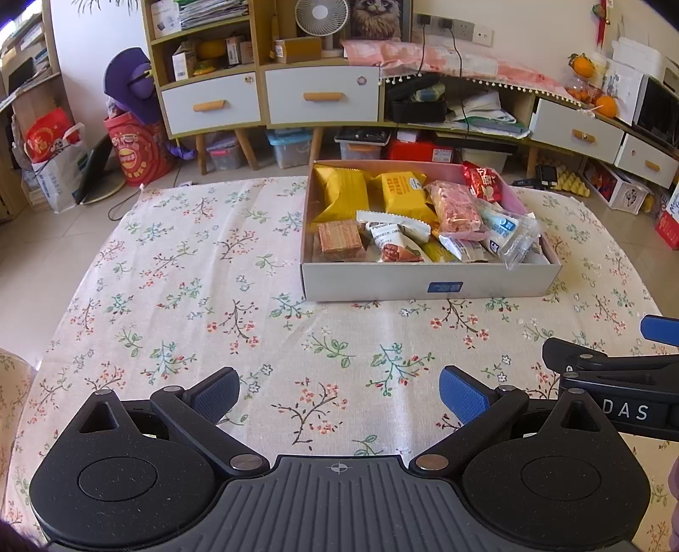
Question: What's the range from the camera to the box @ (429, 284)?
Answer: 26.6 cm

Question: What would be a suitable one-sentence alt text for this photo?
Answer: A black robotic gripper faces an open box of packaged snacks on a table with a floral cloth, in a cluttered room.

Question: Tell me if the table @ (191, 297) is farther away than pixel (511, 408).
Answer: Yes

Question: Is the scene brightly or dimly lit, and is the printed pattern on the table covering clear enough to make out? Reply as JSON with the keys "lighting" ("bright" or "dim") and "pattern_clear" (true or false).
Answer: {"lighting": "bright", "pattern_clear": true}

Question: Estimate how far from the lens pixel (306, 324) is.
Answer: 27.2 cm

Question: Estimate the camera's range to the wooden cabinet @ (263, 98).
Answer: 86.7 cm

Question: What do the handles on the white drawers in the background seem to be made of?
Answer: Light-coloured wood

